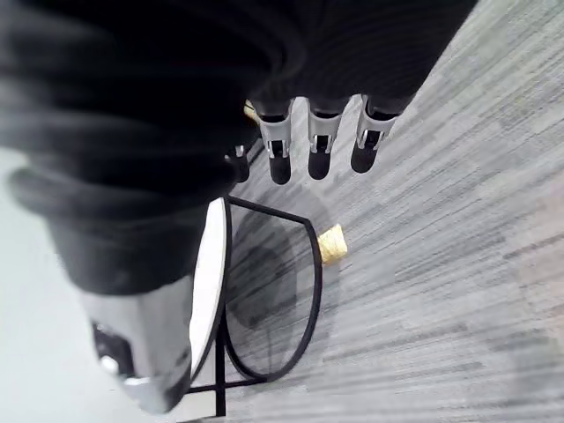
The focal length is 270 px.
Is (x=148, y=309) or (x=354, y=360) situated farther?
(x=354, y=360)

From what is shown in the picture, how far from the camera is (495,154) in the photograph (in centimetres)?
54.0

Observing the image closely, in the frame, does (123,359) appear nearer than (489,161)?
Yes

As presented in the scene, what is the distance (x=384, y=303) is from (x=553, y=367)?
29.9cm

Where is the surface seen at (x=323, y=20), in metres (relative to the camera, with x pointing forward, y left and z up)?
(0.064, -0.012, 0.048)

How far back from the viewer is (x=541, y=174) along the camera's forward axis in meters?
0.476

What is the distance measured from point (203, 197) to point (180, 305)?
0.031 m

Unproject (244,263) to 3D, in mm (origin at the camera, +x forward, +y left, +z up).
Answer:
(1209, 138, -193)

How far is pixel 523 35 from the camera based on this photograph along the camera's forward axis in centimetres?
54.2

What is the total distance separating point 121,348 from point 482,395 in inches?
25.19

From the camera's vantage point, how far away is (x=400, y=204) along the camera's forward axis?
2.223 feet

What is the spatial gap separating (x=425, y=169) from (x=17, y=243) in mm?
1448

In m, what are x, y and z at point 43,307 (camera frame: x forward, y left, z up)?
(1.008, 0.878, -0.329)

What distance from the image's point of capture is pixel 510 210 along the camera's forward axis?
0.502 m

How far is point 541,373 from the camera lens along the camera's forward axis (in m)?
0.421

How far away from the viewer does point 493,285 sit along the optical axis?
0.499m

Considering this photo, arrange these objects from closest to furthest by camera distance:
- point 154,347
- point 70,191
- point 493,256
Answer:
point 70,191
point 154,347
point 493,256

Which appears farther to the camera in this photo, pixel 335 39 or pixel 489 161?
pixel 489 161

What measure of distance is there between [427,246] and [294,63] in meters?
0.633

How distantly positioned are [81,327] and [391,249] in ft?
3.850

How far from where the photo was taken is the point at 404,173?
2.263 ft

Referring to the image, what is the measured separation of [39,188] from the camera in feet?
0.171

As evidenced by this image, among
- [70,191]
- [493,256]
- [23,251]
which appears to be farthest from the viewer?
[23,251]
